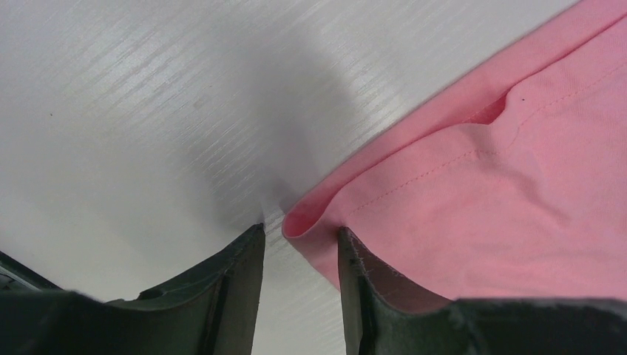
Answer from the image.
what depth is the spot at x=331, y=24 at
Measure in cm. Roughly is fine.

12

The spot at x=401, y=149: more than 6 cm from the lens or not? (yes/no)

Yes

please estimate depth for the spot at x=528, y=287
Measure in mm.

187

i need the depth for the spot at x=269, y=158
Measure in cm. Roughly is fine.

14

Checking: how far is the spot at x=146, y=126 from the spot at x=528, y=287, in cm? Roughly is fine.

22

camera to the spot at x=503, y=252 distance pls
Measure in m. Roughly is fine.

0.17

